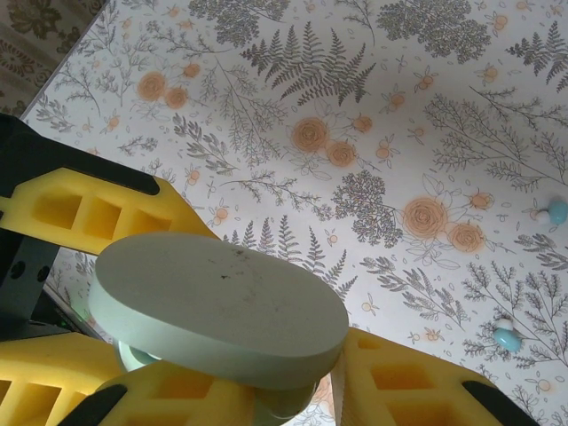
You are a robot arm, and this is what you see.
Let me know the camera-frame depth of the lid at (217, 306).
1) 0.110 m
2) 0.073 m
2
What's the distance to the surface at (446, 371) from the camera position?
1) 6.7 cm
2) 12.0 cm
1
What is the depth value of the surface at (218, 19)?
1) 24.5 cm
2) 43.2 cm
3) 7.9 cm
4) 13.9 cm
2
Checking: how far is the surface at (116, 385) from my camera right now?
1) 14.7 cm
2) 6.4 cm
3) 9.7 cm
2
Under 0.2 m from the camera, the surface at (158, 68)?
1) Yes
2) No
2
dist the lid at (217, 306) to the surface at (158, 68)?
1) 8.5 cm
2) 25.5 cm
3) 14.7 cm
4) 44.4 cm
4
